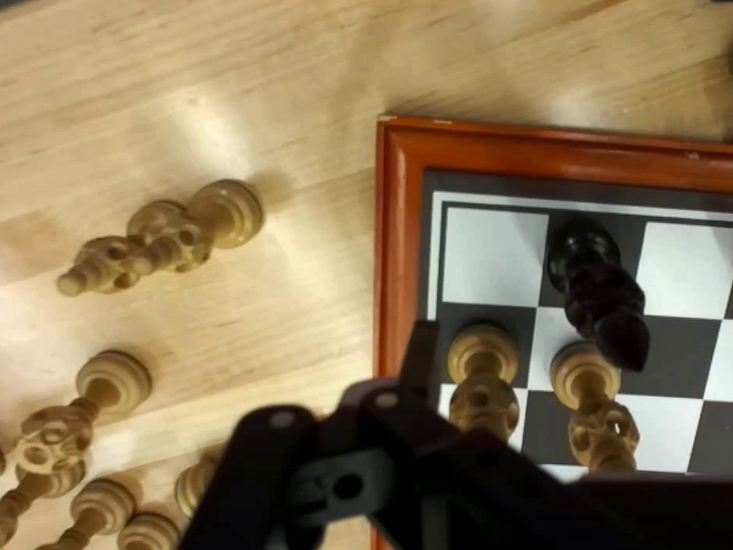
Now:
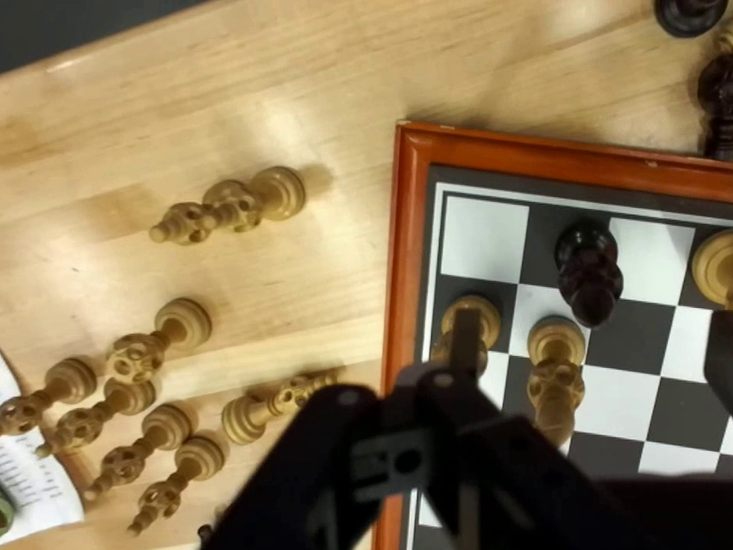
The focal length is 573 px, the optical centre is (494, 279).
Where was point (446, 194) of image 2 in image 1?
[447, 205]
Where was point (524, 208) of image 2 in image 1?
[543, 217]
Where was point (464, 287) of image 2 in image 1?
[472, 316]
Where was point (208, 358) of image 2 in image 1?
[150, 419]
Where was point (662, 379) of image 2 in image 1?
[705, 402]
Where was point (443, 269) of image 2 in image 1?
[445, 296]
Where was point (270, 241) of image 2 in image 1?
[221, 272]
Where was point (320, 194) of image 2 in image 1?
[282, 211]
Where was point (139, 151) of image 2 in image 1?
[34, 170]
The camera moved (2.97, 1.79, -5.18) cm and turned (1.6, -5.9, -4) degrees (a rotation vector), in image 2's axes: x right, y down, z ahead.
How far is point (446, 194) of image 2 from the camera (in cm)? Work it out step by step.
In image 1: (447, 205)
Lens distortion: small
Without the rotation = (447, 205) rotated by (-1.6, 5.9, 4) degrees = (511, 220)
Shift in x = 511 − 446 = 65 px
Pixels from centre = 511 − 494 = 17 px
Depth = (focal length × move right − pixels from centre × move ahead) / shift = (573 × 2.97 − 17 × (-5.18)) / 65 = (1701.81 − (-88.06)) / 65 = 1789.87 / 65 = 27.5 cm
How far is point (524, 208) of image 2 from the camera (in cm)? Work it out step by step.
In image 1: (543, 217)
Lens distortion: small
Without the rotation = (543, 217) rotated by (-1.6, 5.9, 4) degrees = (607, 238)
Shift in x = 607 − 524 = 83 px
Pixels from centre = 607 − 494 = 113 px
Depth = (focal length × move right − pixels from centre × move ahead) / shift = (573 × 2.97 − 113 × (-5.18)) / 83 = (1701.81 − (-585.34)) / 83 = 2287.15 / 83 = 27.6 cm
